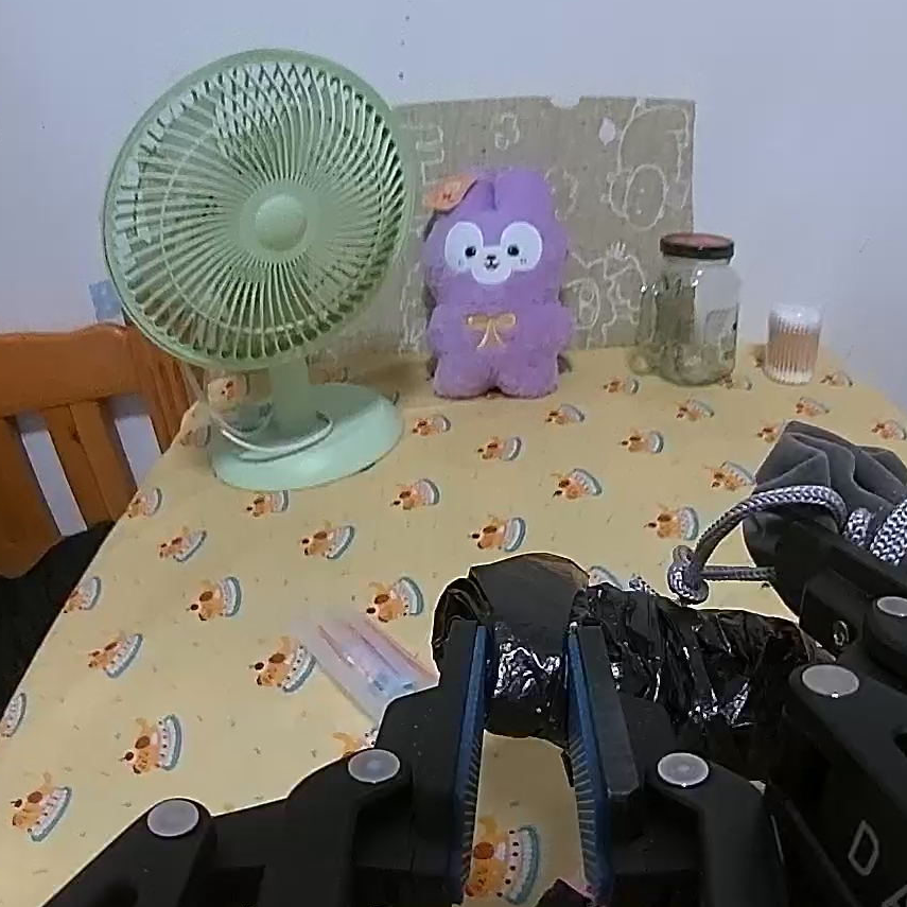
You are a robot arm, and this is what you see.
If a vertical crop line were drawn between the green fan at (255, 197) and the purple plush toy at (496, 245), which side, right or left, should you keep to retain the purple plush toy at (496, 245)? right
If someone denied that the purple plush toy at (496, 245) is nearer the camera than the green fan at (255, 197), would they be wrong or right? right
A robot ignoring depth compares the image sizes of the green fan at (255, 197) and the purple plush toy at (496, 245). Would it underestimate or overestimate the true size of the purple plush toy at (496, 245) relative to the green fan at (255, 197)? underestimate
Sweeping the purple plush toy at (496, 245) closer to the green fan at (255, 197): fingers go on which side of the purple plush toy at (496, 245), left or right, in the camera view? right
